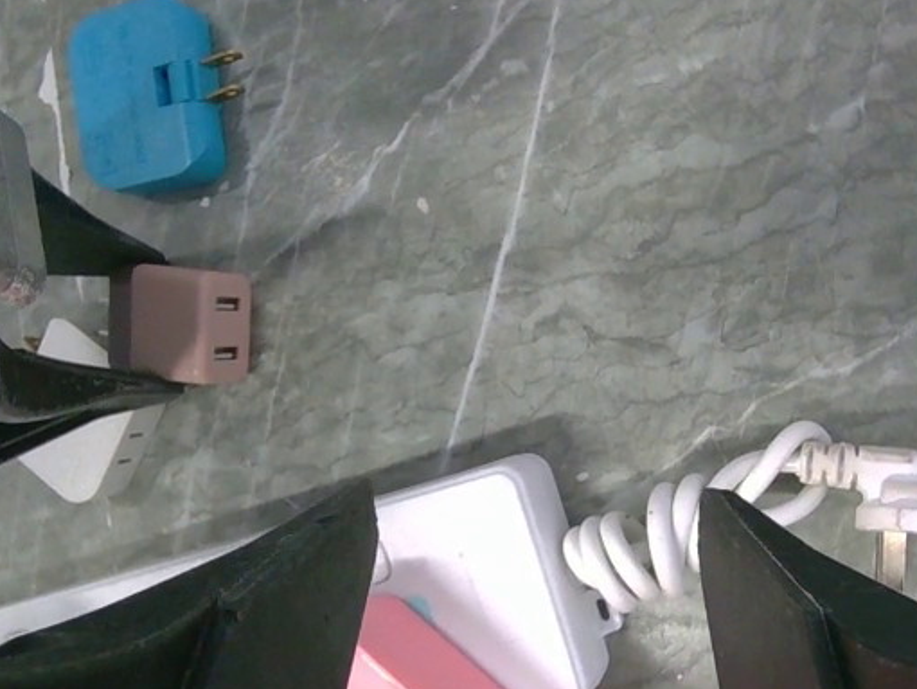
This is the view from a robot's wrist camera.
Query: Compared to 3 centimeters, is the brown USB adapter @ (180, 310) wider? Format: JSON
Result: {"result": true}
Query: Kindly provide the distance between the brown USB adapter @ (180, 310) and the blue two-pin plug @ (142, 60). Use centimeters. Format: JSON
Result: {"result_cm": 9.3}
